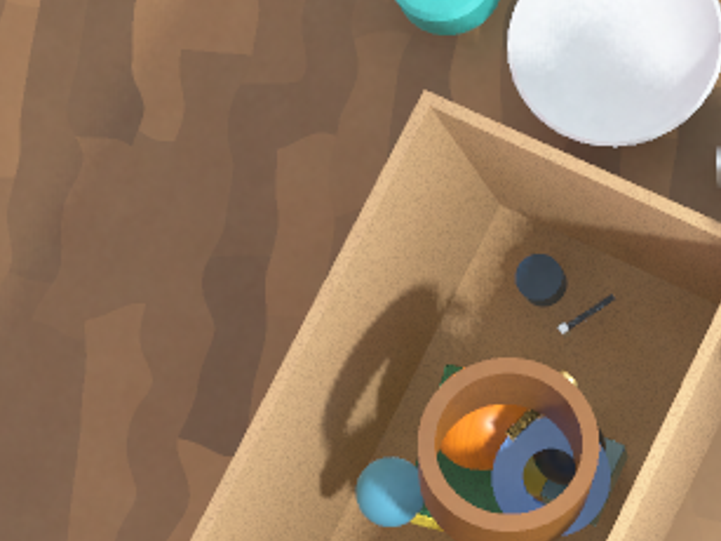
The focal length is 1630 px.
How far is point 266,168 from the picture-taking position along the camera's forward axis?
1128mm

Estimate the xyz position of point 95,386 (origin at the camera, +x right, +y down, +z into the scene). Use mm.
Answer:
(-175, 78, 1126)

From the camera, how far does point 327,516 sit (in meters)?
1.032

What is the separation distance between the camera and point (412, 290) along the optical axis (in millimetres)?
986

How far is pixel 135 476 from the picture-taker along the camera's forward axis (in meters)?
1.106

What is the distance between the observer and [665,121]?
1.040m

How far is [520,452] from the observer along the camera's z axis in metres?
0.897

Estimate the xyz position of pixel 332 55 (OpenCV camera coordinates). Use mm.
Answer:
(-19, -147, 1133)

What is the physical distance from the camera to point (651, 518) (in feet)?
2.900

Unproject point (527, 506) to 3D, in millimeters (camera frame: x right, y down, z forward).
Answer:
(91, 130, 895)

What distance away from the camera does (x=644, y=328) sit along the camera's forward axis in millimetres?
1036

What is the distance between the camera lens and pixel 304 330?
86.4 centimetres
